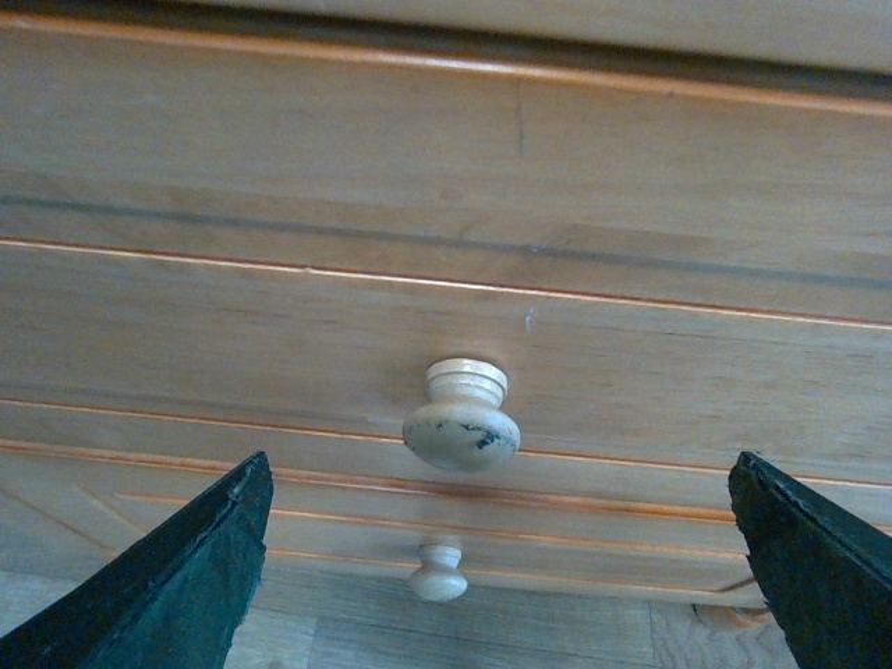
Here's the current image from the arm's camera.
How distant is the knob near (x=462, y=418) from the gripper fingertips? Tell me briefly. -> The straight-line distance between the gripper tips and the knob near (x=462, y=418) is 0.011m.
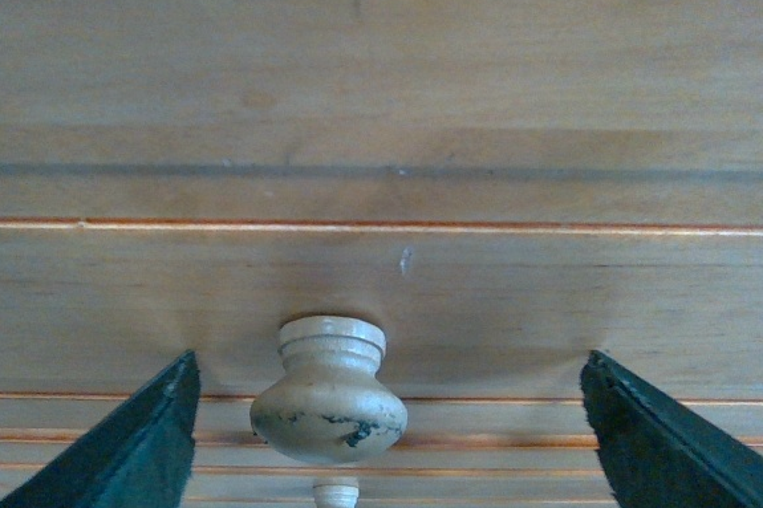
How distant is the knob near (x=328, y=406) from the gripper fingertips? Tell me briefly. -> The straight-line distance between the gripper tips and the knob near (x=328, y=406) is 0.029m.
